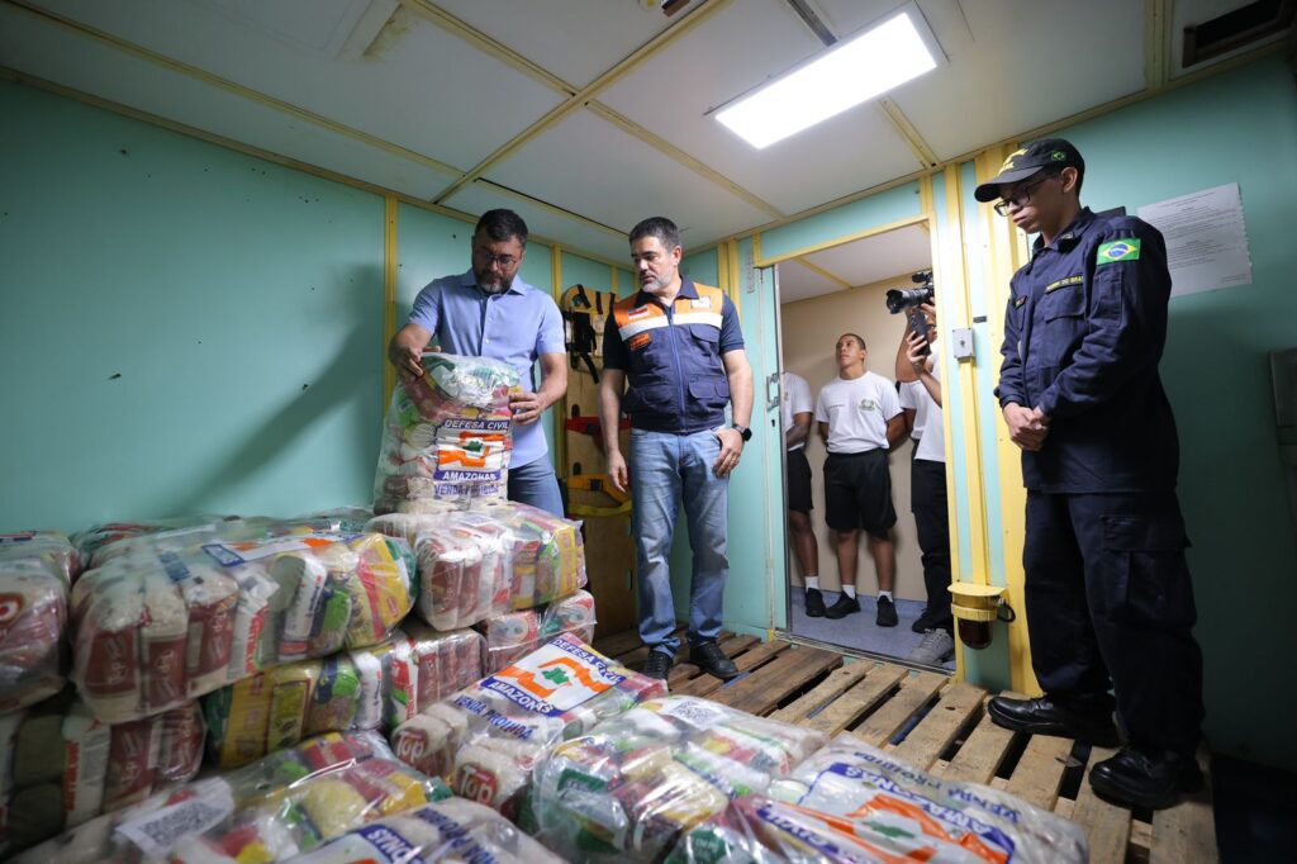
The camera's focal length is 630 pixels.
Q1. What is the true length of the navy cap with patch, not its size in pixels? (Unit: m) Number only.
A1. 0.24

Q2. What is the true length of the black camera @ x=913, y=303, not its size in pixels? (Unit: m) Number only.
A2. 0.26

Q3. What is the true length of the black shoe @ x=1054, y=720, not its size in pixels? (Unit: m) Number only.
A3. 0.29

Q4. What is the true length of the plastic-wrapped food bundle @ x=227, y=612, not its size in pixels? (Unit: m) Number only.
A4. 0.51

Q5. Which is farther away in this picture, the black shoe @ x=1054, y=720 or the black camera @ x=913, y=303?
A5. black camera

